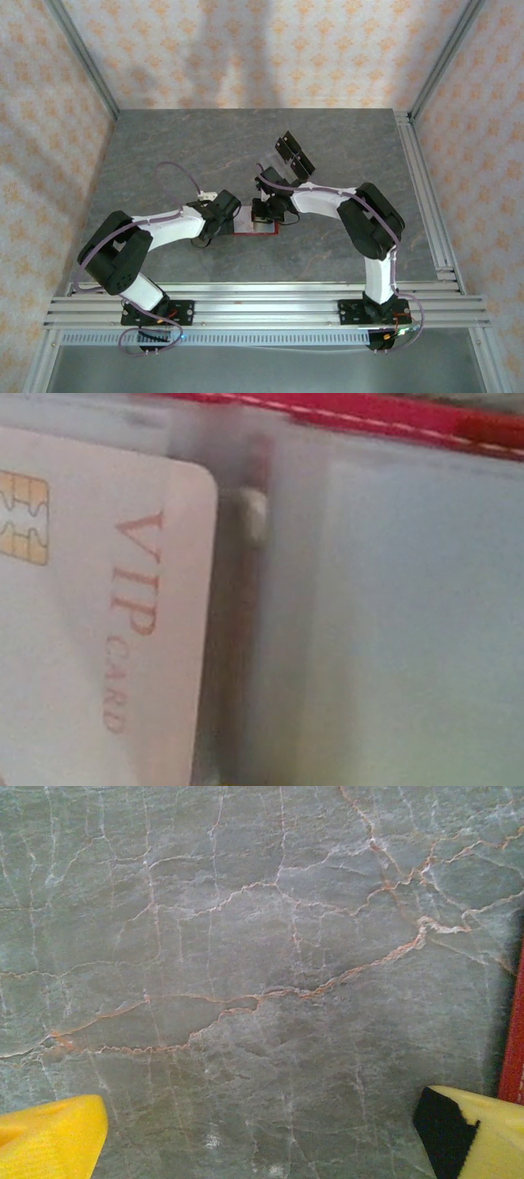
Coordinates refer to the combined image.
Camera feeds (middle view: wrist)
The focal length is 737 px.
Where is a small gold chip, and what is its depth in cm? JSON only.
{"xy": [21, 516], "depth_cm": 10.0}
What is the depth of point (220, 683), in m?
0.09
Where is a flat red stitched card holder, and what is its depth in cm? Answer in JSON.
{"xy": [385, 416], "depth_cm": 7.8}
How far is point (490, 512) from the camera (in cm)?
7.5
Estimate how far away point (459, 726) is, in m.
0.08
